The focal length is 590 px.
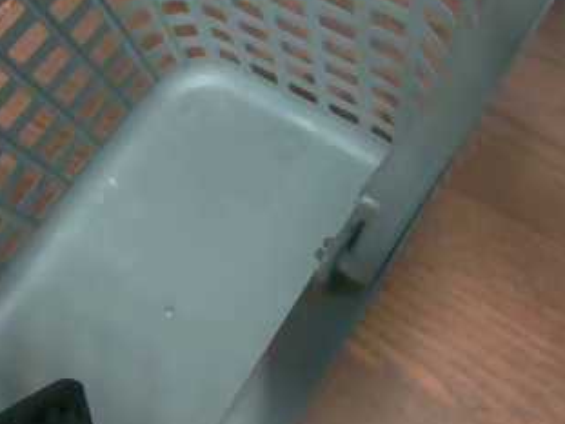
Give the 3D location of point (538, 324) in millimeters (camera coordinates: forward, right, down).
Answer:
(400, 183, 81)

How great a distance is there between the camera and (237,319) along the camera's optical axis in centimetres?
43.0

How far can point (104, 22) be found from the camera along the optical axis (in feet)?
1.36

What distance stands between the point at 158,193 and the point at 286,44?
15.4 cm

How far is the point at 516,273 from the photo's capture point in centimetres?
41.5

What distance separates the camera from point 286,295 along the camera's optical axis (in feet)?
1.41

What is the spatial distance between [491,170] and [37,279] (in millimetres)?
352

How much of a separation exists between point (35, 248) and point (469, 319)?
0.32 m

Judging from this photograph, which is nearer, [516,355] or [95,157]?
[516,355]

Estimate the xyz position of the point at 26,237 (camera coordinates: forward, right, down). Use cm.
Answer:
(45.2, -18.0, 1.8)

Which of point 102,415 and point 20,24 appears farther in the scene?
point 102,415

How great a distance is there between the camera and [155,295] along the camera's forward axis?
44.7 centimetres

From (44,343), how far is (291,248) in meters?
0.19

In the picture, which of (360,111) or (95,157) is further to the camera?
(95,157)

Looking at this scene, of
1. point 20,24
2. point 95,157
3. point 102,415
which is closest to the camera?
point 20,24

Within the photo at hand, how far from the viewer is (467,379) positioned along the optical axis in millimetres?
398

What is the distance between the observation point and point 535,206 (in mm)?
430

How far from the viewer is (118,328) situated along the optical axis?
0.44 metres

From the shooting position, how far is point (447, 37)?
0.29m

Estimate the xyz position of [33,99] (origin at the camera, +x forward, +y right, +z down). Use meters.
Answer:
(0.399, -0.155, -0.071)

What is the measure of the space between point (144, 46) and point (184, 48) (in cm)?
3.0

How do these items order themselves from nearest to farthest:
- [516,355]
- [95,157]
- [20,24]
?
[20,24], [516,355], [95,157]
